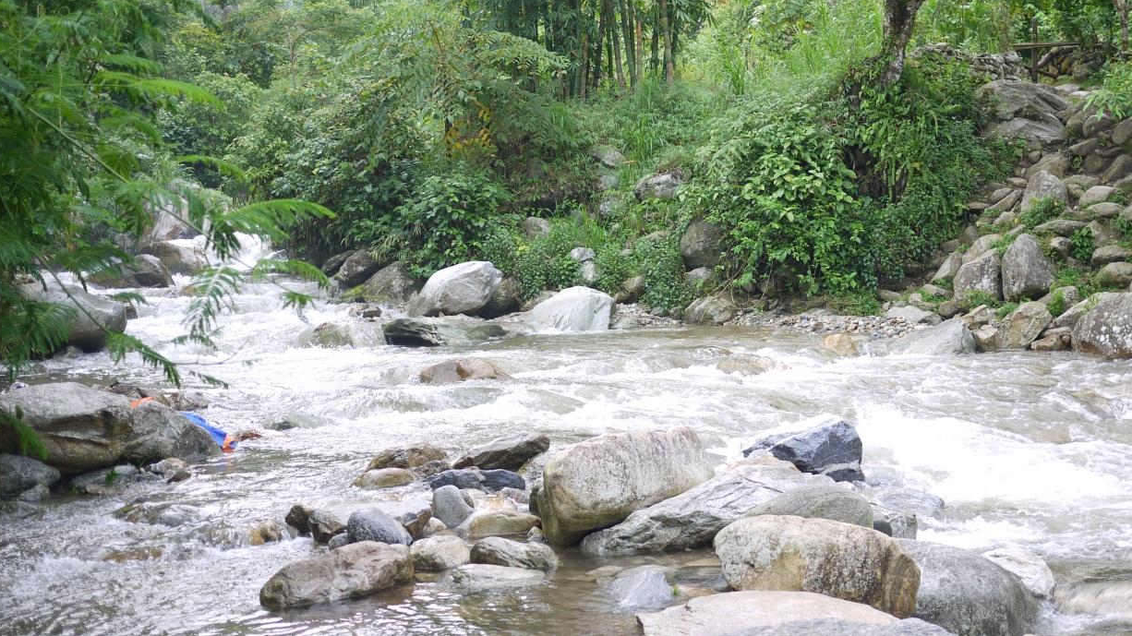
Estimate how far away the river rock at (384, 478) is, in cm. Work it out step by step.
Opposite edges: (352, 482), (415, 476)
Physical size ≈ 36.6 cm
Size in the image = sqrt((415 - 352)^2 + (482 - 476)^2) = 63 px
Focal length ≈ 970 px
Distance from the camera = focal length * physical size / size in the image = 970 * 36.6 / 63 = 563.5 cm
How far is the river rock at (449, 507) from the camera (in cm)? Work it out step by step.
Opposite edges: (451, 484), (451, 529)
Physical size ≈ 23.0 cm
Size in the image = 529 - 484 = 45 px
Distance from the camera = focal length * physical size / size in the image = 970 * 23.0 / 45 = 495.8 cm
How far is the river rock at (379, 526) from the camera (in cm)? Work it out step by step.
Opposite edges: (346, 532), (411, 535)
Physical size ≈ 30.4 cm
Size in the image = sqrt((411 - 346)^2 + (535 - 532)^2) = 65 px
Distance from the camera = focal length * physical size / size in the image = 970 * 30.4 / 65 = 453.7 cm
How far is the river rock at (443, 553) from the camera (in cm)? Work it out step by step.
Opposite edges: (410, 557), (470, 548)
Physical size ≈ 27.5 cm
Size in the image = sqrt((470 - 410)^2 + (557 - 548)^2) = 61 px
Distance from the camera = focal length * physical size / size in the image = 970 * 27.5 / 61 = 437.3 cm
